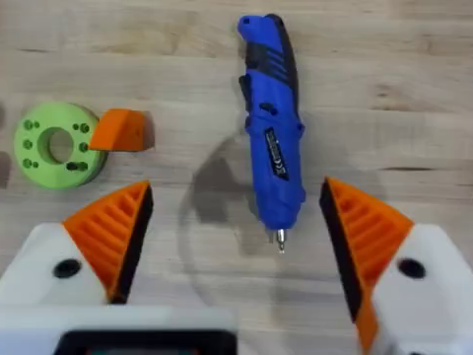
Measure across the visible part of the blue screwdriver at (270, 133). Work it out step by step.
Actual span ≈ 5.3 cm
Endpoints: (249, 136), (304, 129)
Apparent span = sqrt((304 - 249)^2 + (136 - 129)^2) = 55 px
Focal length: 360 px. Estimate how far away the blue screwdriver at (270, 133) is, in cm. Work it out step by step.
Distance = focal length * actual span / apparent span = 360 * 5.3 / 55 = 34.7 cm
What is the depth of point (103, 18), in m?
0.374
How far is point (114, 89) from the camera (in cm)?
37.7
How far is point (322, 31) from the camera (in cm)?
36.6
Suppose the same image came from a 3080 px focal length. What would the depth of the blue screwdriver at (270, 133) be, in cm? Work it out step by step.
Distance = focal length * actual span / apparent span = 3080 * 5.3 / 55 = 296.8 cm
